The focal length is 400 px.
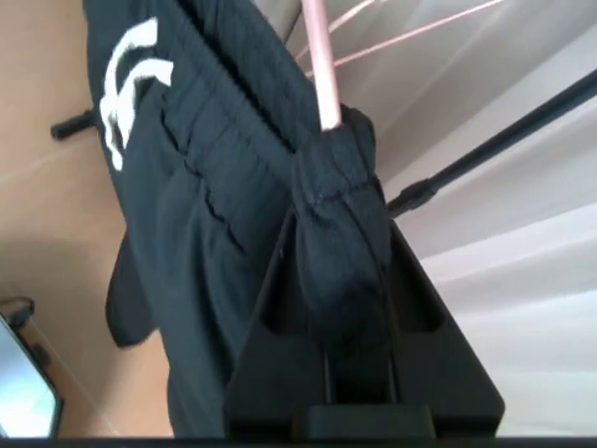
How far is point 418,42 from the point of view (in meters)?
0.686

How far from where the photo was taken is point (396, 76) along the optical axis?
76.2 centimetres

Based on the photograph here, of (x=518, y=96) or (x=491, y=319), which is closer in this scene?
(x=518, y=96)

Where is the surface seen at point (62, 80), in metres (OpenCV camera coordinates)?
(-0.701, -0.428, 1.197)

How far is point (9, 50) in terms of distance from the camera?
1162mm

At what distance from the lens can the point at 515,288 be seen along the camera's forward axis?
852mm

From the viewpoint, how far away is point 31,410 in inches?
30.54

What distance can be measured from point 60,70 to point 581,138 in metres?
1.333

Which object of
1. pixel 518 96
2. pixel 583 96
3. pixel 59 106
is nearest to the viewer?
pixel 583 96

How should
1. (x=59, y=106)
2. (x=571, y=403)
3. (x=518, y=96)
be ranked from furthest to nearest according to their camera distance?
(x=59, y=106) → (x=571, y=403) → (x=518, y=96)

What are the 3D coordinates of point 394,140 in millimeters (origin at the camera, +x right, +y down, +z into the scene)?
(209, -182, 868)

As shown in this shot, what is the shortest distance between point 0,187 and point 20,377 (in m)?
0.560

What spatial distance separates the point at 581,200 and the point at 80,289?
115.6cm

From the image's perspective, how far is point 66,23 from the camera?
4.104 ft

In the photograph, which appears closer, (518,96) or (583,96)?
(583,96)

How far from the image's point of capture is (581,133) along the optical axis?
1.898ft

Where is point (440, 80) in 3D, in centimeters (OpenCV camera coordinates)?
(24.9, -25.1, 69.6)

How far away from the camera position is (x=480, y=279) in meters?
0.917

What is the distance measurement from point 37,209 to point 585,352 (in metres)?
1.368

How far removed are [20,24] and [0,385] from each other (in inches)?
40.62

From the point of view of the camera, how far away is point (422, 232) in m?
0.988

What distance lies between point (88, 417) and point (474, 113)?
1.107 m

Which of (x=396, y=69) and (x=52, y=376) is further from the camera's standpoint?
(x=52, y=376)
